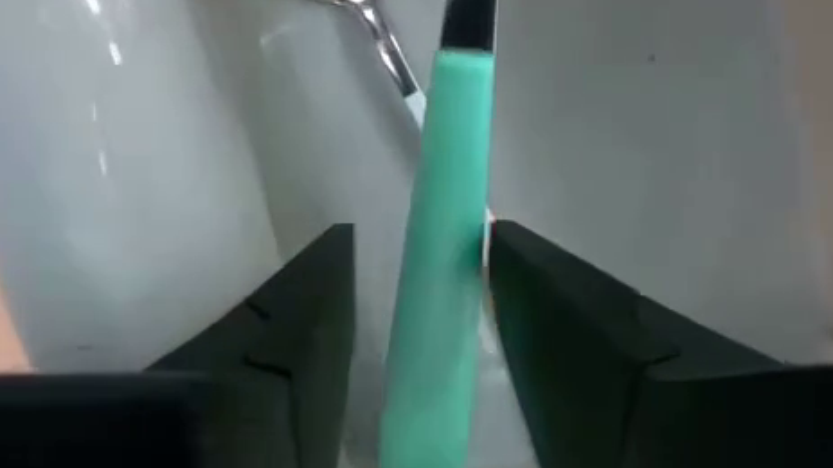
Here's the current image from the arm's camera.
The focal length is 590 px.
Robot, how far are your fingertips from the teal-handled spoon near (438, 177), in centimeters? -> 1.8 cm
